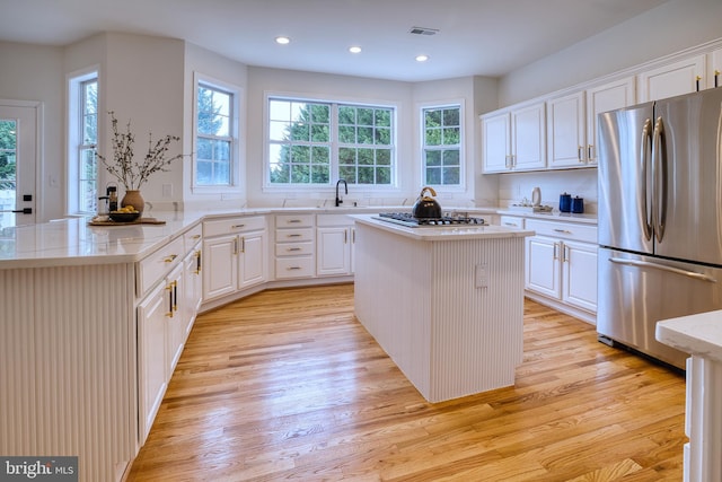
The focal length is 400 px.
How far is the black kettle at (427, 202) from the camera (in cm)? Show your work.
Edge pixels: (427, 186), (427, 219)
Real size ≈ 20.7 cm
Apparent size = 219 - 186 = 33 px
Depth = focal length × real size / apparent size = 400 × 20.7 / 33 = 250.9 cm
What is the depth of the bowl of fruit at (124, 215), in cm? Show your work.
Edge pixels: (108, 216), (140, 213)
Real size ≈ 19.4 cm
Apparent size = √((140 - 108)² + (216 - 213)²) = 32 px
Depth = focal length × real size / apparent size = 400 × 19.4 / 32 = 242.5 cm
